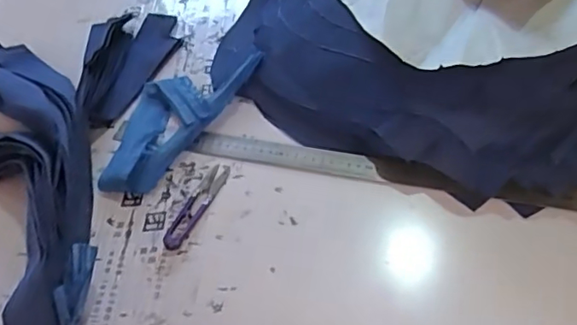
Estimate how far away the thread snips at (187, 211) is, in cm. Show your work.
Edge pixels: (224, 165), (165, 249)
Actual span ≈ 10.4 cm
Span in pixels = √((224 - 165)² + (249 - 165)²) = 103 px
Focal length ≈ 560 px
Distance from the camera = focal length × actual span / span in pixels = 560 × 10.4 / 103 = 56.5 cm
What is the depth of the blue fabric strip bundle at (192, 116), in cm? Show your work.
Edge pixels: (257, 52), (129, 194)
Actual span ≈ 22.2 cm
Span in pixels = √((257 - 129)² + (194 - 52)²) = 191 px
Distance from the camera = focal length × actual span / span in pixels = 560 × 22.2 / 191 = 65.1 cm
